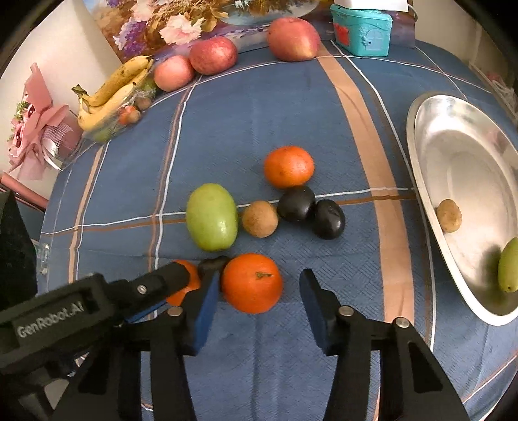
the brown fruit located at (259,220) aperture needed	2.5 cm.
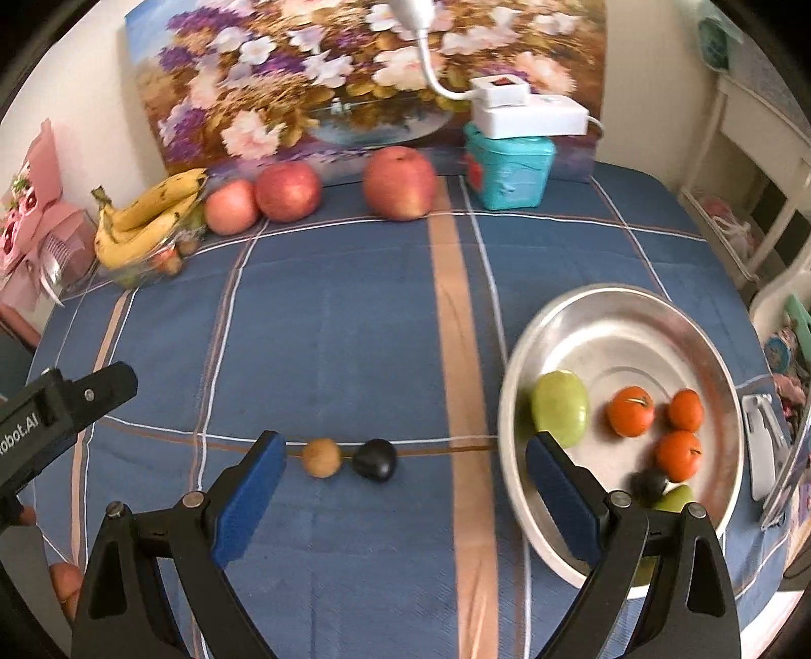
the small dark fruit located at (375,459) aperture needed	2.6 cm.
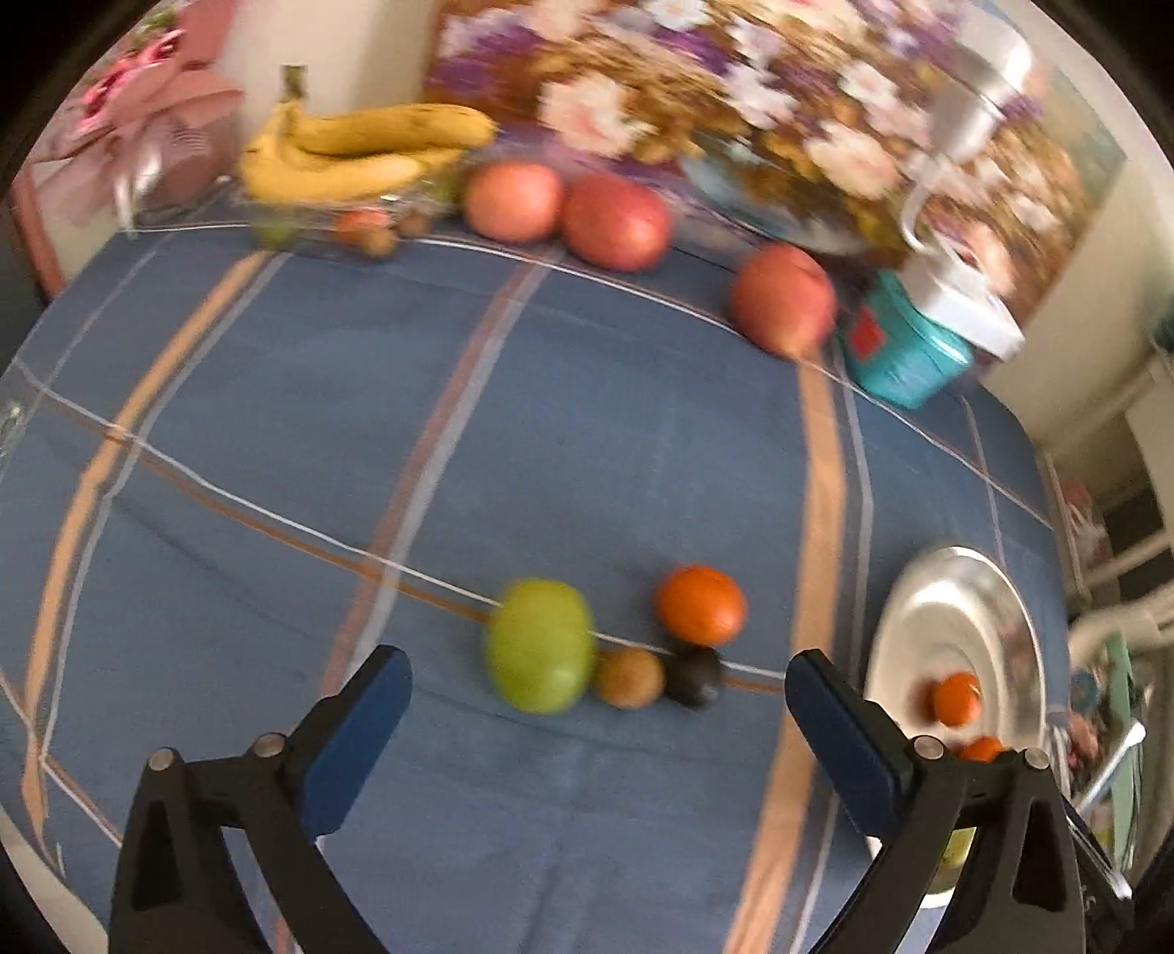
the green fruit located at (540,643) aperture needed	3.9 cm.
